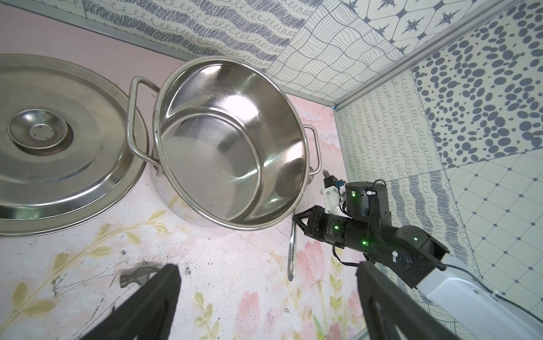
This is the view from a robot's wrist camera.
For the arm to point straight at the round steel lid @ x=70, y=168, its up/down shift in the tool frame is 4.6 cm down.
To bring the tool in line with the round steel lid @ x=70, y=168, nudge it left.
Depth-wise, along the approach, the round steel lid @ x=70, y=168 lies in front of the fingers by 19.5 cm.
